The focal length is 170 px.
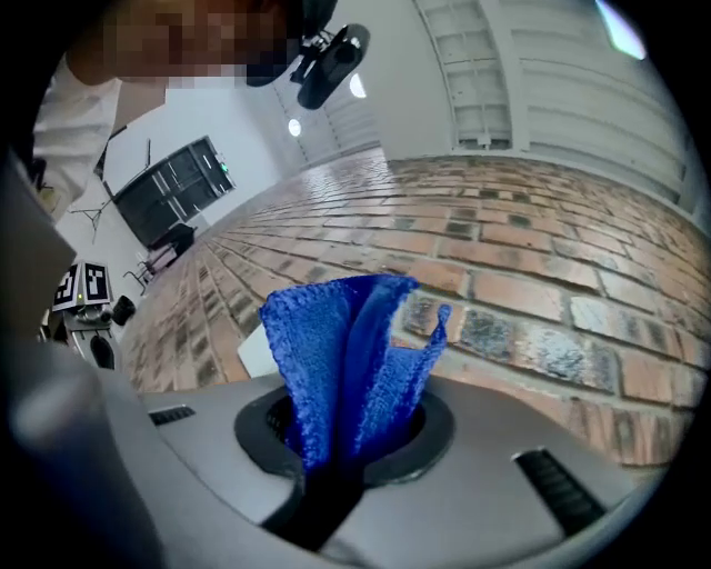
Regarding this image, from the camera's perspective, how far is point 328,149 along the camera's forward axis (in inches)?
135.83

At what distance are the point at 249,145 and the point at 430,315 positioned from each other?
5.354 metres

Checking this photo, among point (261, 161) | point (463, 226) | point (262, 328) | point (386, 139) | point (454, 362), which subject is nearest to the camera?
point (454, 362)

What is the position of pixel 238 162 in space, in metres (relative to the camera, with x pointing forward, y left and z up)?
(3.096, 2.900, 2.919)

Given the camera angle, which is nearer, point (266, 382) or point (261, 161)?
point (266, 382)

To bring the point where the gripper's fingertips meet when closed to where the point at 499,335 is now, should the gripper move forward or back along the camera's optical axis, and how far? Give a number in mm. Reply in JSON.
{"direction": "forward", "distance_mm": 19}

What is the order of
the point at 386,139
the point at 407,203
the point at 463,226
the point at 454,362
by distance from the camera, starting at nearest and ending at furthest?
the point at 454,362, the point at 463,226, the point at 407,203, the point at 386,139

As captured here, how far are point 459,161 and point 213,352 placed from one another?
97.9 cm

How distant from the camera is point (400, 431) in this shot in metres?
0.061

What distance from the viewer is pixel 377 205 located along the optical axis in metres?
0.424

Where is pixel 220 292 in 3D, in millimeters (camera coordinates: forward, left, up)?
(378, 364, -30)

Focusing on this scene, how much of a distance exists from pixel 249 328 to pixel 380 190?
524 millimetres

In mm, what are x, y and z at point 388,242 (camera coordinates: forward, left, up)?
(284, -55, 68)

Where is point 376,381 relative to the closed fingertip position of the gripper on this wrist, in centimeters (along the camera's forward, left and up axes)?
(-4.0, -1.5, 1.0)

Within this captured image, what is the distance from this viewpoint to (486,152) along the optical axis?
0.590 metres

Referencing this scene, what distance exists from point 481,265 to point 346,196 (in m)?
0.530

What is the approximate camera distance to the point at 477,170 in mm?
429

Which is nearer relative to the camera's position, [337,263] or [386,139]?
[337,263]

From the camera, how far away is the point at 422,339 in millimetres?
152

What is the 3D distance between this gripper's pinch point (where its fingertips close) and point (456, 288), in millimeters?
149

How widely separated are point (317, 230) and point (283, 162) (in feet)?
16.525

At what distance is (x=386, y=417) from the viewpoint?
6.2 centimetres

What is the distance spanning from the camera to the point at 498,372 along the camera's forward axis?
0.105 meters

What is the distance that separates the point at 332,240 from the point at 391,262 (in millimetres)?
164

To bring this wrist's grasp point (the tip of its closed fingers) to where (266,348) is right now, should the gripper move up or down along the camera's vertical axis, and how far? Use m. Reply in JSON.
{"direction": "down", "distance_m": 0.032}

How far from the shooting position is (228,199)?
322.6cm

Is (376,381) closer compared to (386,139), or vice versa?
(376,381)
